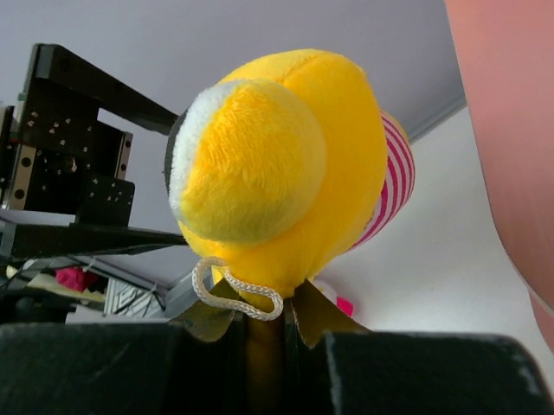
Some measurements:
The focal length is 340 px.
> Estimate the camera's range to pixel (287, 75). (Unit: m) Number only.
0.094
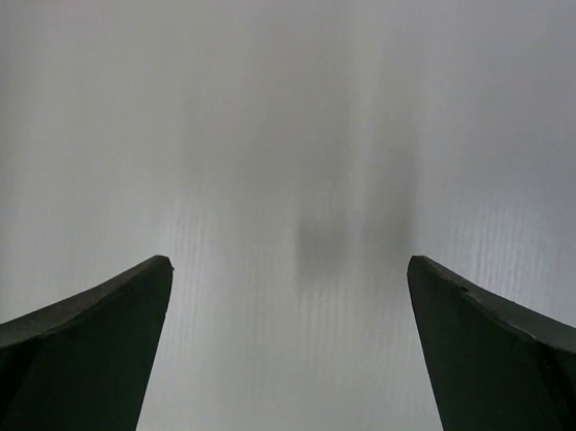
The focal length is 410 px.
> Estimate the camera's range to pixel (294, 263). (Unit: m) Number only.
0.258
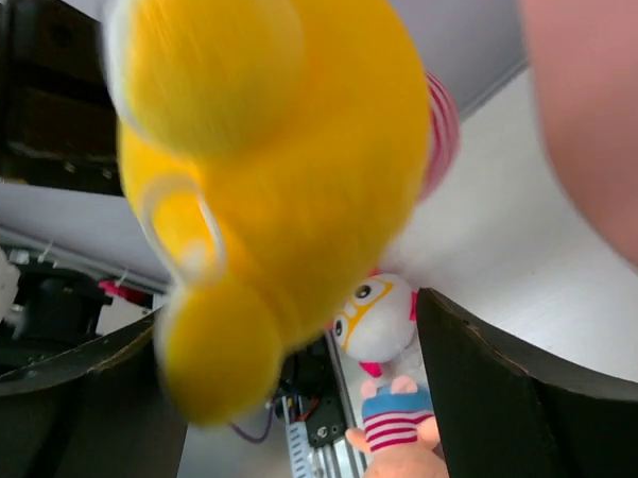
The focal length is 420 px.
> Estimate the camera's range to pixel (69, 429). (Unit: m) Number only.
0.065
